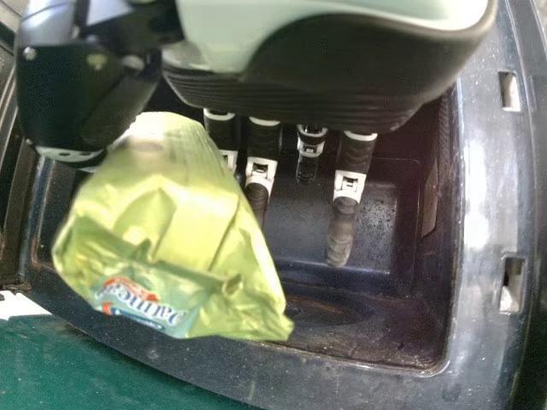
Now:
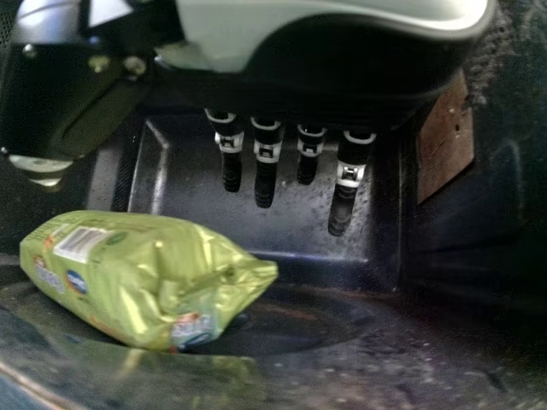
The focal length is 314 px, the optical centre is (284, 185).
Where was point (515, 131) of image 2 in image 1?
[446, 226]
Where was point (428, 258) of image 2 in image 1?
[421, 279]
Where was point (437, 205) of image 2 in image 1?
[427, 245]
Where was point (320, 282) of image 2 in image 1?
[352, 287]
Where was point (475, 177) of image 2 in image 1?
[436, 239]
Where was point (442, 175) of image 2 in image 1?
[430, 226]
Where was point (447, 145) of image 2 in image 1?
[433, 208]
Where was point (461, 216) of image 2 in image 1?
[431, 259]
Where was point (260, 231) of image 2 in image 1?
[310, 246]
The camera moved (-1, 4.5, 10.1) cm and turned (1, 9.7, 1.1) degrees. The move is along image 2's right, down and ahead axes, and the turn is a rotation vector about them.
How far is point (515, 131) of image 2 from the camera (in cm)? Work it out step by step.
Same point in image 1: (446, 226)
Lens distortion: too large to triangulate
Depth by eye: about 8.8 cm
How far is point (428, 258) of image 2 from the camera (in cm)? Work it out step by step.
Same point in image 1: (421, 279)
Lens distortion: too large to triangulate
Depth by eye: about 18.9 cm
